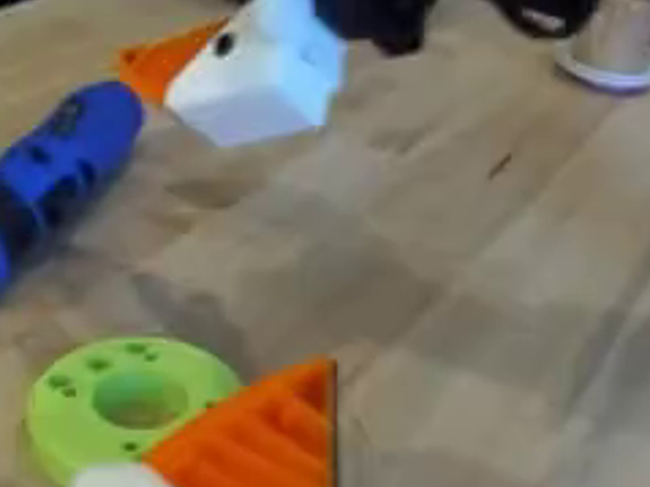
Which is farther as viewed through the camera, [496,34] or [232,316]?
[496,34]

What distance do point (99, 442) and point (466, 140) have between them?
1.321 ft

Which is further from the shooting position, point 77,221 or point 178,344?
point 77,221

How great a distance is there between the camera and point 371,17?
14.42 inches

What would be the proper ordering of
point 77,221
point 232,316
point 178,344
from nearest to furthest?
point 178,344 < point 232,316 < point 77,221

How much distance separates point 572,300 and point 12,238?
0.954 feet

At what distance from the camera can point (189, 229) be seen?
0.548 meters

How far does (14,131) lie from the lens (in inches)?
24.56

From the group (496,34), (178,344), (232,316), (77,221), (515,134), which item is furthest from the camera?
(496,34)

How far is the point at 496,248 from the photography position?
1.876 ft

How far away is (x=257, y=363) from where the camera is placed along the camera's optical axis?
1.491ft

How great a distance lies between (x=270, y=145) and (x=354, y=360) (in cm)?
22.6

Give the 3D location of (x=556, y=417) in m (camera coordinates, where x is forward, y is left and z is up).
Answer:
(0.446, -0.106, -0.079)

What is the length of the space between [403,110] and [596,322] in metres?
0.262

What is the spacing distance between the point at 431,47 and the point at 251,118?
497mm

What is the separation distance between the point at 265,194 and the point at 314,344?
0.148 metres

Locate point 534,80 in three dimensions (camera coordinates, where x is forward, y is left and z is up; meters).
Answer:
(0.812, -0.168, 0.130)

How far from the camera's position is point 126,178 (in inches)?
23.31

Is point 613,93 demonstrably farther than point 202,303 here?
Yes

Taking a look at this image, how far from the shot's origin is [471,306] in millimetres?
518

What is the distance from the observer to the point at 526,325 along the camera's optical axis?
508 mm

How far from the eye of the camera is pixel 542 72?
83.1 centimetres

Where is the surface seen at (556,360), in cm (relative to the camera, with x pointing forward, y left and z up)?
(48.6, -11.4, -5.8)
